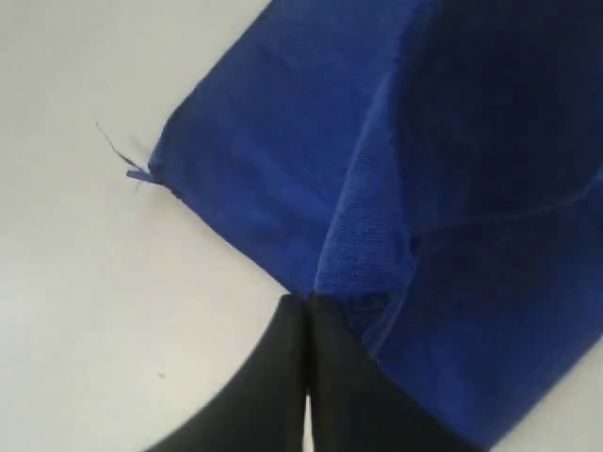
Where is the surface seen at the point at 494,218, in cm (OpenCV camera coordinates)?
(13.1, 0.9, 31.5)

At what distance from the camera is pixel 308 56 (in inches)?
13.24

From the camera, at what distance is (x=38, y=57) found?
1.170ft

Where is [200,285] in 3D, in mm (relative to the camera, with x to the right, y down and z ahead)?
(-71, 58, 332)

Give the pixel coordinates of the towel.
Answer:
(424, 188)

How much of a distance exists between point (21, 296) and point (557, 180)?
15.06 inches

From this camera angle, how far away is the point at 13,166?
1.146 feet

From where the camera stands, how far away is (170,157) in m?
0.338

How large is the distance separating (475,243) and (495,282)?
29 millimetres

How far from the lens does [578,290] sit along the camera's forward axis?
12.11 inches

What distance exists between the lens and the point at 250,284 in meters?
0.331

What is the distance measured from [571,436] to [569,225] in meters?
0.140

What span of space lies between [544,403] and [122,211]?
1.048 feet

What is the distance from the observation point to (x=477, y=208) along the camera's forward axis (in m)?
0.316

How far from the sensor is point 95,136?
0.346 m

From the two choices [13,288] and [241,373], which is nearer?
[241,373]

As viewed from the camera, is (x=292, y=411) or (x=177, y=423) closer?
(x=292, y=411)
